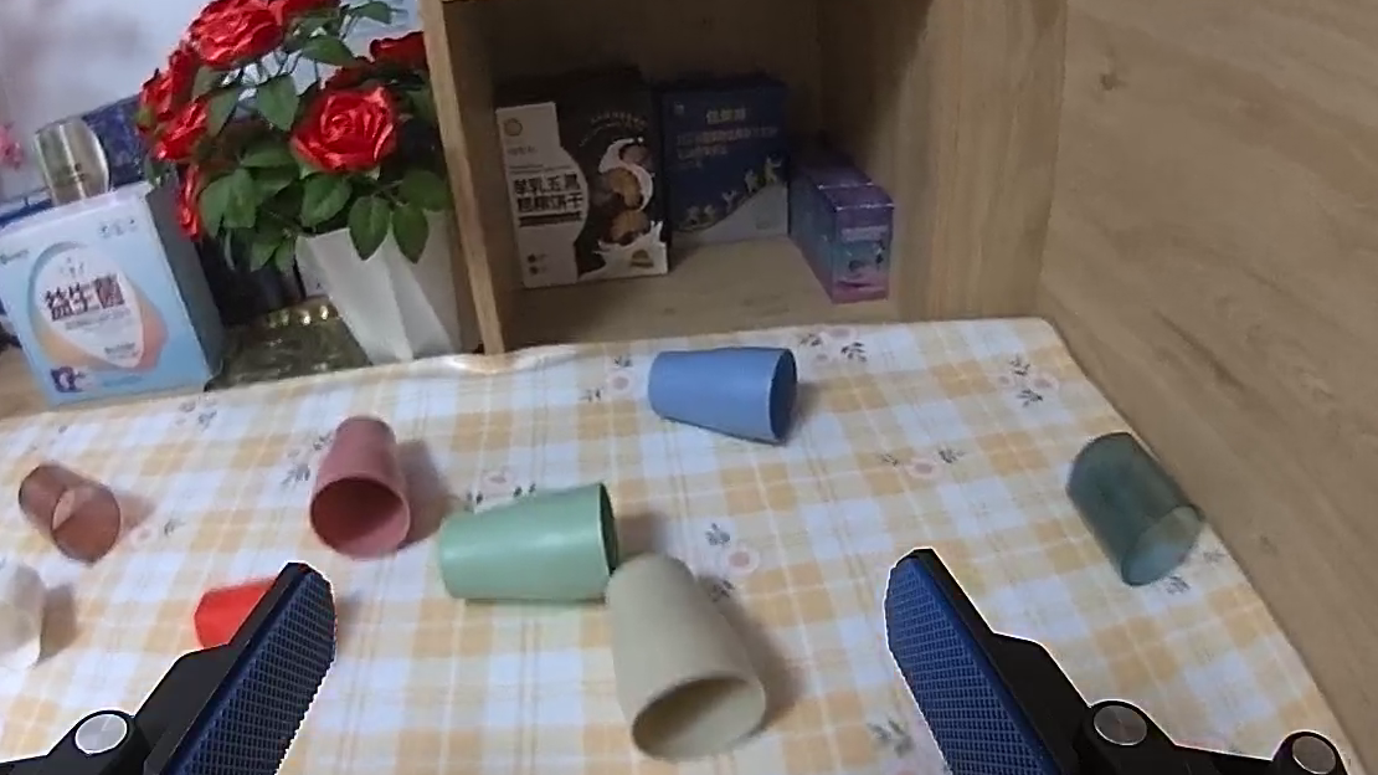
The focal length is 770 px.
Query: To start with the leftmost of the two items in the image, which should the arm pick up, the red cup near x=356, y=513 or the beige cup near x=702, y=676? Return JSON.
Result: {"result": "the red cup"}
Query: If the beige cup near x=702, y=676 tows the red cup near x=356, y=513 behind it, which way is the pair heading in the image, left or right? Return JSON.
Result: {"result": "right"}
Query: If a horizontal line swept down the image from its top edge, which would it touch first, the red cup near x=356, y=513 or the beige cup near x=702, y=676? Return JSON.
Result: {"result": "the red cup"}
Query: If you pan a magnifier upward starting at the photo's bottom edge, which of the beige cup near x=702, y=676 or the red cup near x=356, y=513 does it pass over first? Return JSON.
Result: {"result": "the beige cup"}
